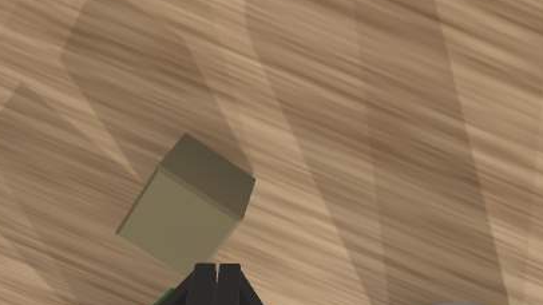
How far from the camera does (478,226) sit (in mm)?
176

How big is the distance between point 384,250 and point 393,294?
0.075 feet

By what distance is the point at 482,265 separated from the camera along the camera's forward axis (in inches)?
7.19

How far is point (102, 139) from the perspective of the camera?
0.180 meters

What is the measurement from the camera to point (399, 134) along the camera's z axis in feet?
0.541

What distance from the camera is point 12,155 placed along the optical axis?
0.614ft

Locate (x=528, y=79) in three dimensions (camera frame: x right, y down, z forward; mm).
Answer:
(89, -25, 152)

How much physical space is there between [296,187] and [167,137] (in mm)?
56

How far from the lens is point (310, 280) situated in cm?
19.5

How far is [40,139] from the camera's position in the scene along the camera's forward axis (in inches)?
7.19

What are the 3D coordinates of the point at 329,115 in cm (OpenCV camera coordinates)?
(2.2, -1.4, 16.5)

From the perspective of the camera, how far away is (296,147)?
0.563ft
